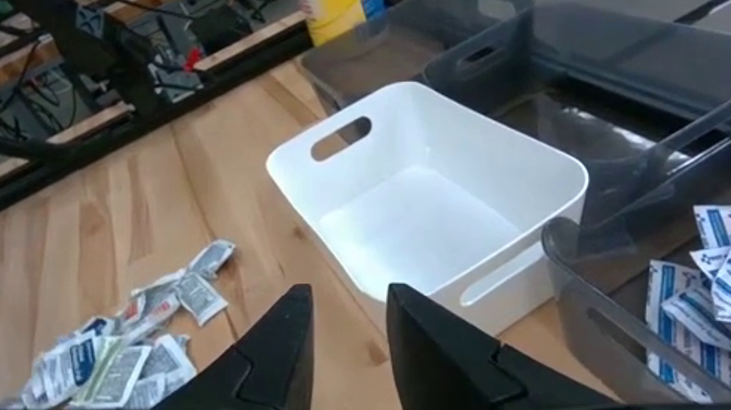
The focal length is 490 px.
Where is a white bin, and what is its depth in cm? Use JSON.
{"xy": [427, 205], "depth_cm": 39.0}
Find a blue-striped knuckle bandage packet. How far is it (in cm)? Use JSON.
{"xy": [730, 225], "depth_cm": 25.8}
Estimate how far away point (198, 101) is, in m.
0.701
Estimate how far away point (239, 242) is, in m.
0.440
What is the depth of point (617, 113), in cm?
39.0
